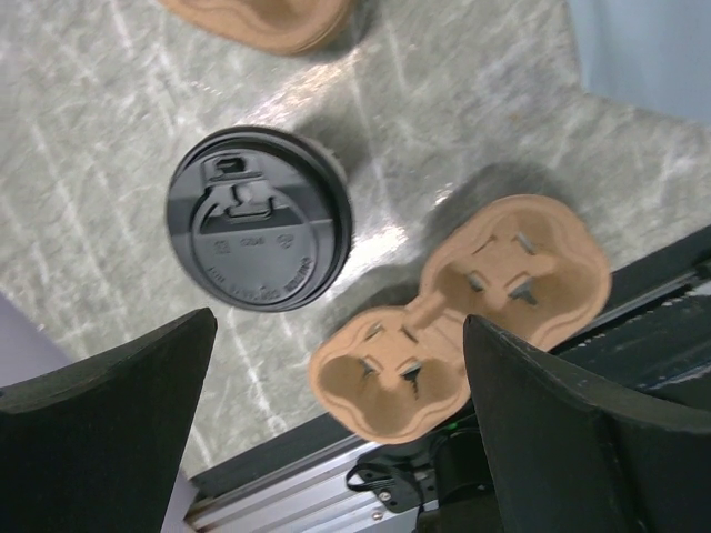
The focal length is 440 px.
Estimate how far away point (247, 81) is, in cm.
28.3
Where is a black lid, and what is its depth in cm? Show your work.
Position in the image: (260, 221)
Opposite edges: (167, 219), (351, 219)
Apparent size = 351 - 167 = 184 px
Physical size: about 8.3 cm
Depth = focal length * physical size / apparent size = 440 * 8.3 / 184 = 19.8 cm
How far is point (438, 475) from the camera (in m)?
0.34
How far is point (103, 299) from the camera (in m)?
0.36
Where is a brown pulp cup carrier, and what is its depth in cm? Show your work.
Position in the image: (524, 267)
Opposite edges: (332, 414), (586, 228)
Apparent size = sqrt((586 - 332)^2 + (414 - 228)^2) = 315 px
Physical size: about 21.4 cm
Depth = focal length * physical size / apparent size = 440 * 21.4 / 315 = 29.9 cm
